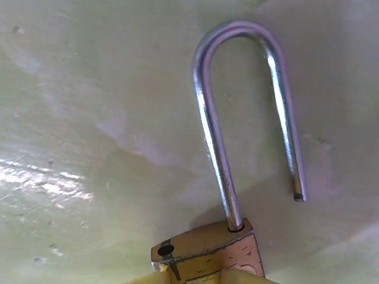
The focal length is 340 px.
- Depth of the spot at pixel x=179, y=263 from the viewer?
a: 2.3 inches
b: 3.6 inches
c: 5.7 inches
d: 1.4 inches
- b
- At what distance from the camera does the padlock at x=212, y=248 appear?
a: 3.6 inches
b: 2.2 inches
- a
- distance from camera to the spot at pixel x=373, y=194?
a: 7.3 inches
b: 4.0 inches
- b
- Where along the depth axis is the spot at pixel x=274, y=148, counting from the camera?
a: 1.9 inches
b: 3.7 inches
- b
